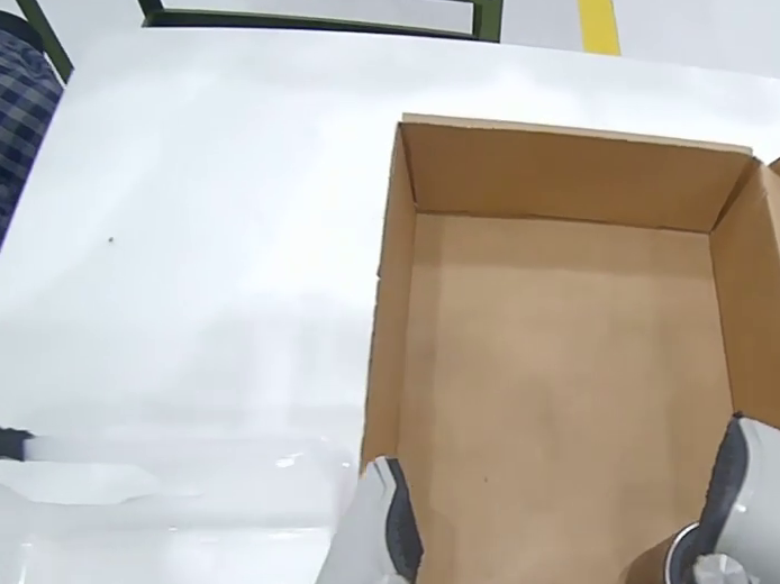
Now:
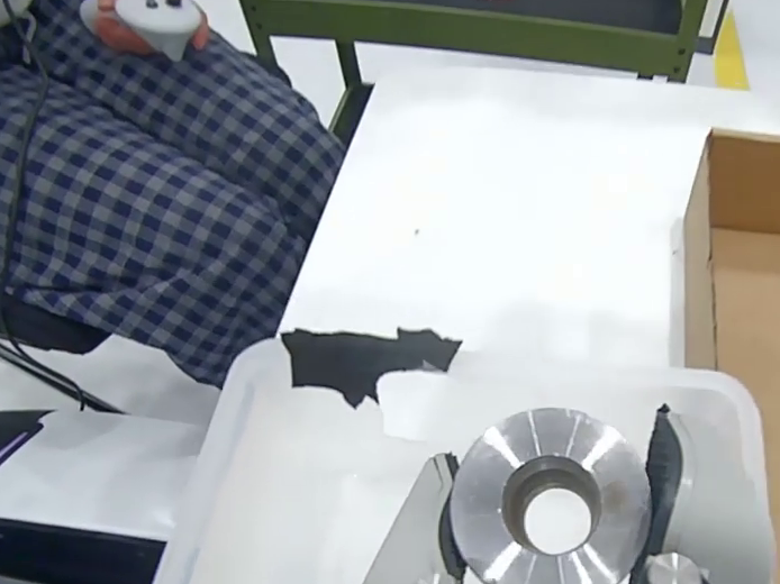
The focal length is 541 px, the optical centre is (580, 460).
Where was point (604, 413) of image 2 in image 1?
[214, 472]
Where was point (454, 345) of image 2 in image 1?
[9, 431]
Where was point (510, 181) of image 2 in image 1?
[219, 168]
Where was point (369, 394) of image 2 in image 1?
out of view
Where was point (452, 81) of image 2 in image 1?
[165, 47]
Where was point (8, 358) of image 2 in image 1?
out of view
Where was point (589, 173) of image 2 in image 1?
[311, 153]
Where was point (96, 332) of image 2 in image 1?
out of view
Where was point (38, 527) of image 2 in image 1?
out of view
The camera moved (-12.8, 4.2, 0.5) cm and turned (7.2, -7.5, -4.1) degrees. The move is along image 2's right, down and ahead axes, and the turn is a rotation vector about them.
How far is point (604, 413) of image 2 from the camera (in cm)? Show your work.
Match in image 1: (214, 472)
Lens distortion: too large to triangulate
Depth by eye ~ 22.1 cm
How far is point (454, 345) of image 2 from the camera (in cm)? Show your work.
Match in image 1: (9, 431)
Lens distortion: too large to triangulate
Depth by eye ~ 19.5 cm
